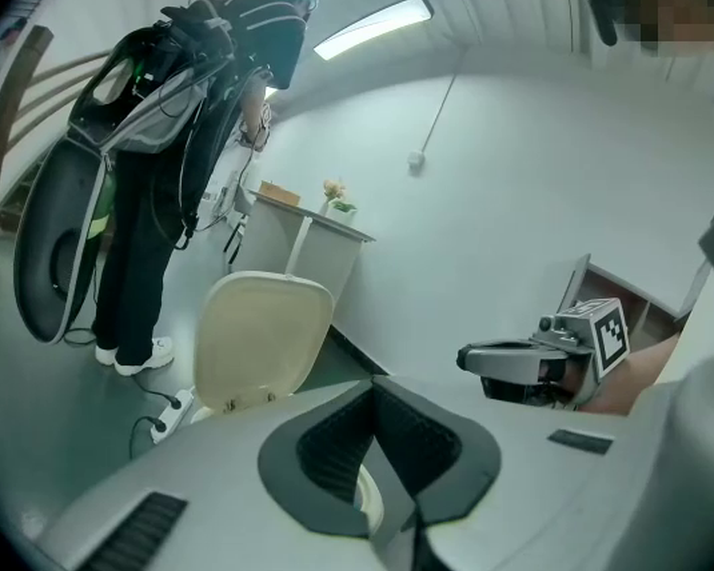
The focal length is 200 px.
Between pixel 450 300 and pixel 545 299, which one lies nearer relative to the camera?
pixel 545 299

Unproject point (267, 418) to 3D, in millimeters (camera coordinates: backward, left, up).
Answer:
(-69, 36, -52)

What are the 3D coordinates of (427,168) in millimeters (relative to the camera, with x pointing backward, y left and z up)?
(-1105, -439, 742)

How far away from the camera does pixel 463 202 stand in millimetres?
955

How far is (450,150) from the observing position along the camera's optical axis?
3.303 ft

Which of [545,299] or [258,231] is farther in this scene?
[258,231]

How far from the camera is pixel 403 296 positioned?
1158 millimetres

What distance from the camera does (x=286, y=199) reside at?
134.6cm

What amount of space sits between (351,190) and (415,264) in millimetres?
861

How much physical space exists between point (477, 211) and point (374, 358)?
1.06m

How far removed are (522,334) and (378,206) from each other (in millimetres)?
1161

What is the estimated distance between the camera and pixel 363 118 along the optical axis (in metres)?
1.55

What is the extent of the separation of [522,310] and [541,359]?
829mm

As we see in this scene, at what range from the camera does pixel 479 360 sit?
0.603 ft

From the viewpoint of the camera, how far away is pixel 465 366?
193mm

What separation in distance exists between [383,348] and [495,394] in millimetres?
1065

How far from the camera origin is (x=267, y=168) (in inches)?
112.47

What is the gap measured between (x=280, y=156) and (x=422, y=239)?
268.7cm

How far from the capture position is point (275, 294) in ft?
0.86

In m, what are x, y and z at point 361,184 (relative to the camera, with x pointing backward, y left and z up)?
(-1.461, -0.022, 0.788)

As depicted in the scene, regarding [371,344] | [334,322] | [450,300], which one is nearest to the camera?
[450,300]

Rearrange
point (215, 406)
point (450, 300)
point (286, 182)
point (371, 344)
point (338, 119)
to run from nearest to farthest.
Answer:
point (215, 406) < point (450, 300) < point (371, 344) < point (338, 119) < point (286, 182)

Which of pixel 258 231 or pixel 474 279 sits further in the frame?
pixel 258 231
